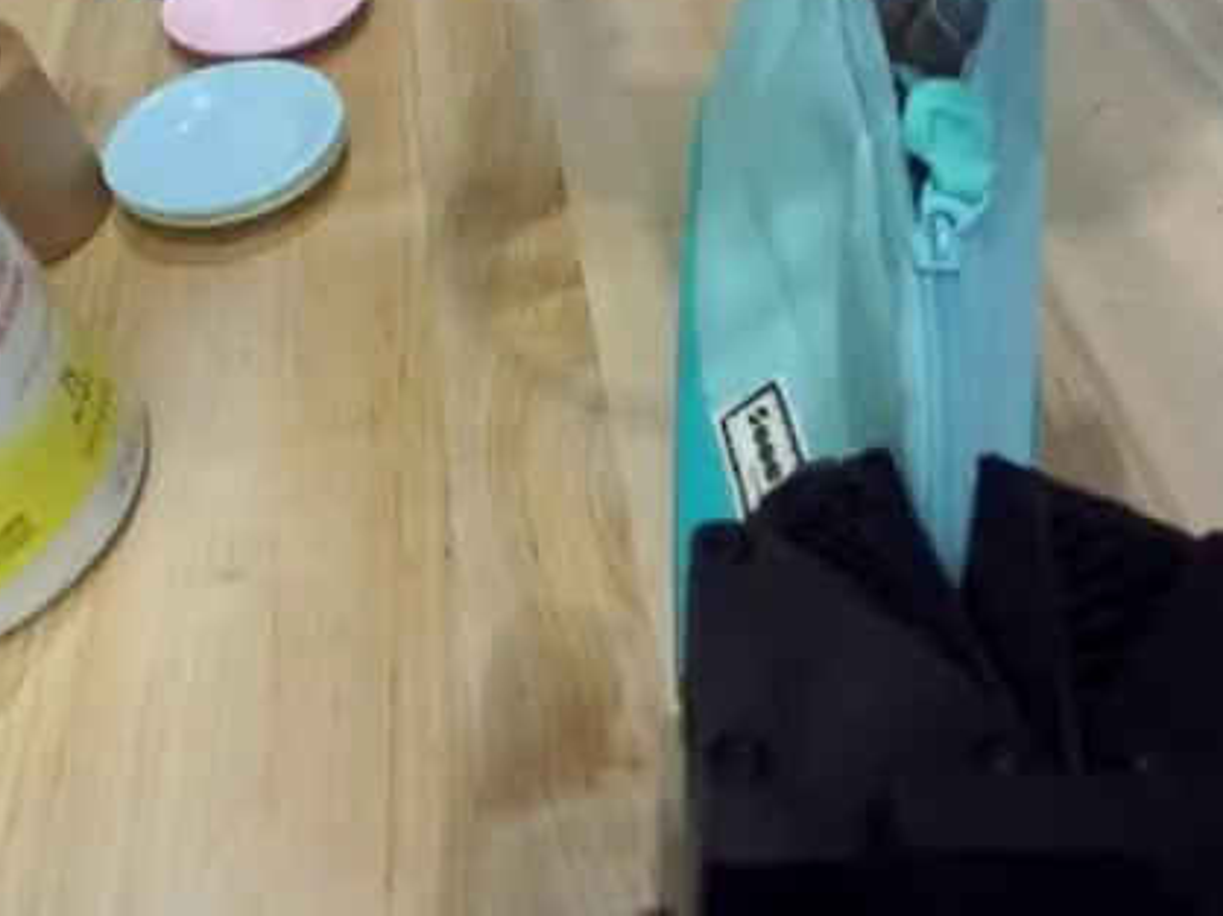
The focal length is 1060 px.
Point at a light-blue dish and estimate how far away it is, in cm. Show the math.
Location: (226, 136)
Opposite edges: (114, 189), (335, 89)
Span in the image = sqrt((335 - 114)^2 + (189 - 89)^2) = 243 px
Real span: about 7.8 cm
Depth = focal length * real span / span in the image = 1060 * 7.8 / 243 = 34.0 cm
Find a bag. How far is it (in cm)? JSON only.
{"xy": [864, 226], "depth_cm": 20.1}
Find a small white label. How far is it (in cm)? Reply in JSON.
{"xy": [759, 443], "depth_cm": 21.2}
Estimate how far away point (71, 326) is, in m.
0.265
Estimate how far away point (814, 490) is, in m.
0.169
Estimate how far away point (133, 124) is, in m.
0.360
